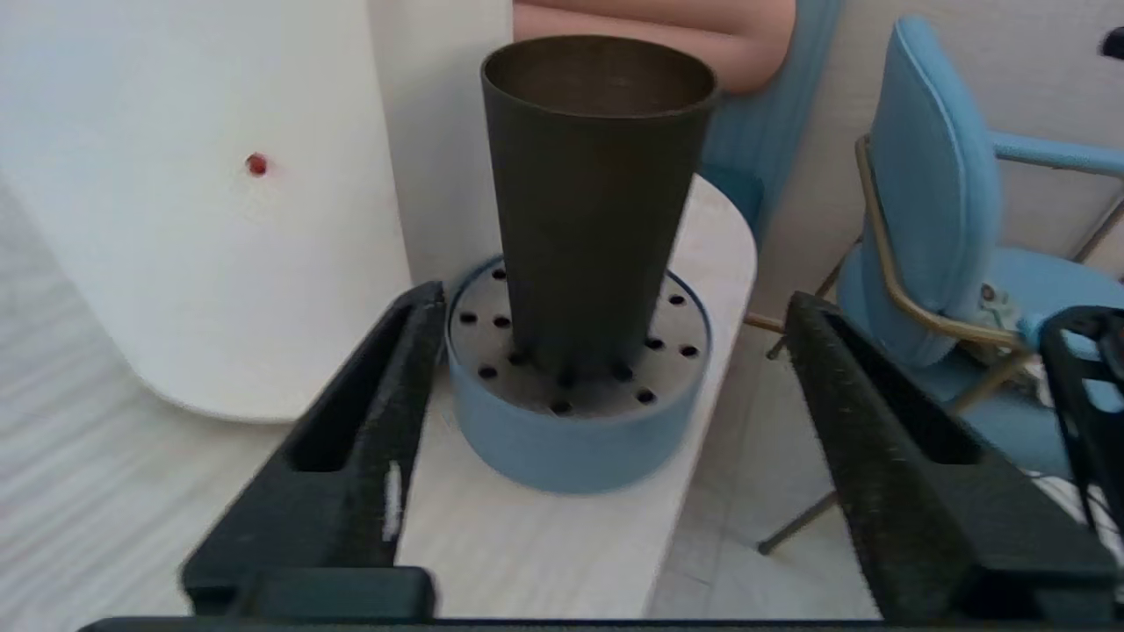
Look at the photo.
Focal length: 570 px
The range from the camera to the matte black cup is 0.222 meters.
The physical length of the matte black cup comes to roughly 0.127 meters.
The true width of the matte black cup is 0.067 meters.
